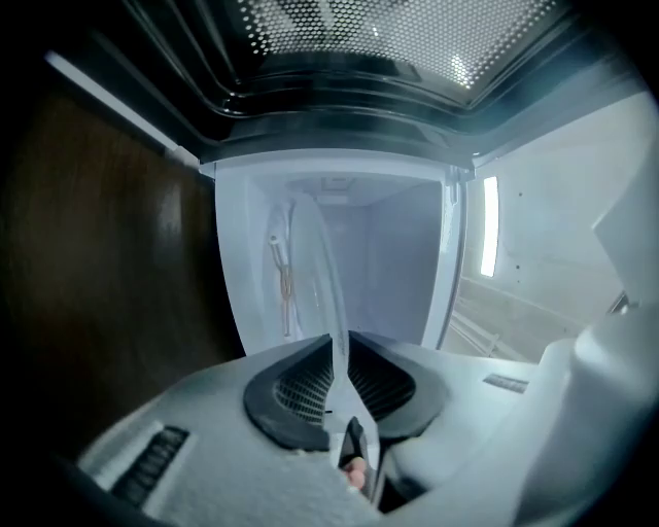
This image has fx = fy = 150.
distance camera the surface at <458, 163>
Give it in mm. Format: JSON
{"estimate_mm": 109}
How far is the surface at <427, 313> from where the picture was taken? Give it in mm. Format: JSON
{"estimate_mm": 150}
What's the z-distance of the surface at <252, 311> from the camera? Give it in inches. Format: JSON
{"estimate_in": 5.8}
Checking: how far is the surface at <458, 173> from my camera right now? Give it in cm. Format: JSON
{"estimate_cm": 11.6}
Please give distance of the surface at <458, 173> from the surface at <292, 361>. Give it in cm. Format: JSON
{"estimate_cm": 20.3}
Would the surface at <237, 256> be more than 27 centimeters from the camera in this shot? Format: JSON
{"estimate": false}
